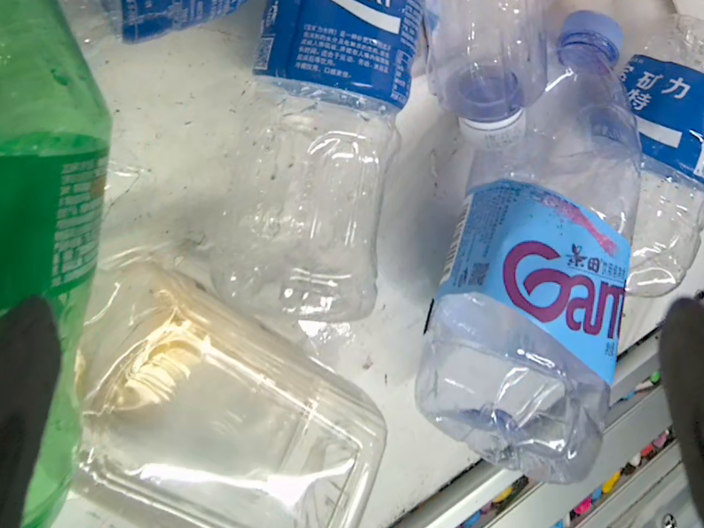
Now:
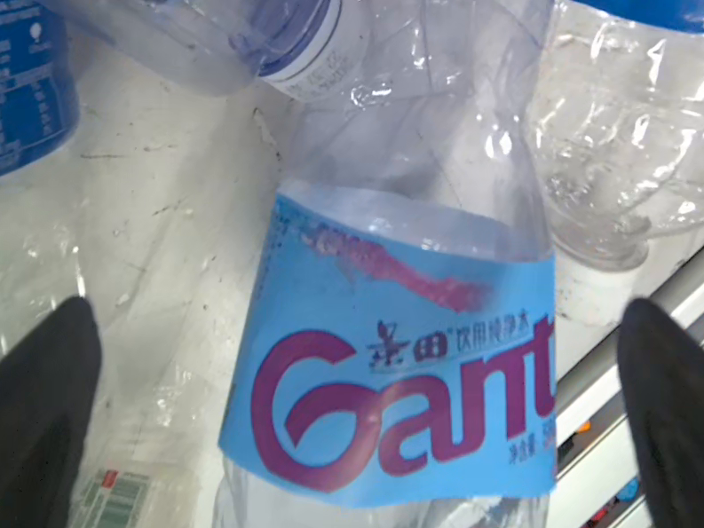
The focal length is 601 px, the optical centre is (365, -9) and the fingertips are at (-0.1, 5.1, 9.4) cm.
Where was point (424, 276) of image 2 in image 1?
[595, 228]
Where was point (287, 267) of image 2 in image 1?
[524, 208]
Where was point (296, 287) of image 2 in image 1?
[531, 218]
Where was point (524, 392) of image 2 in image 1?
[616, 316]
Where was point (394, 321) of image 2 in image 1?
[581, 245]
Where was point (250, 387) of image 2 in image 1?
[502, 262]
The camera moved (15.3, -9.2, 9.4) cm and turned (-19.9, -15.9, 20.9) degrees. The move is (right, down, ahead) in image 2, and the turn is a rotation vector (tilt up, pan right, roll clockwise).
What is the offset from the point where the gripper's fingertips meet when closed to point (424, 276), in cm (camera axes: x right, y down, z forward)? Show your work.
Match in image 1: (595, 228)
Lens distortion: small
Corrected for the turn = (595, 228) rotated by (19.9, 15.9, -20.9) degrees = (837, -108)
Disparity in x = 837 - 424 = 413 px
Pixels from centre = 837 - 365 = 472 px
Depth = (focal length * move right - pixels from centre * move ahead) / disparity = (601 * 15.3 - 472 * 9.4) / 413 = (9195.3 - 4436.8) / 413 = 4758.5 / 413 = 11.5 cm
Right of the camera ~ 1.2 cm
Down from the camera ~ 5.1 cm
From the fingertips = (right, down, depth) - fingertips = (1.2, 5.1, 11.5) - (-0.1, 5.1, 9.4) = (1.3, 0.0, 2.1) cm
If I closed now, would that point be between the fingertips? no
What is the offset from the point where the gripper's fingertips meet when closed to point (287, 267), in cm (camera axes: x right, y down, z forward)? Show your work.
Match in image 1: (524, 208)
Lens distortion: small
Corrected for the turn = (524, 208) rotated by (19.9, 15.9, -20.9) degrees = (744, -101)
Disparity in x = 744 - 287 = 457 px
Pixels from centre = 744 - 365 = 379 px
Depth = (focal length * move right - pixels from centre * move ahead) / disparity = (601 * 15.3 - 379 * 9.4) / 457 = (9195.3 - 3562.6) / 457 = 5632.7 / 457 = 12.3 cm
Right of the camera ~ -1.6 cm
Down from the camera ~ 5.3 cm
From the fingertips = (right, down, depth) - fingertips = (-1.6, 5.3, 12.3) - (-0.1, 5.1, 9.4) = (-1.5, 0.2, 2.9) cm
If I closed now, would that point be between the fingertips? no
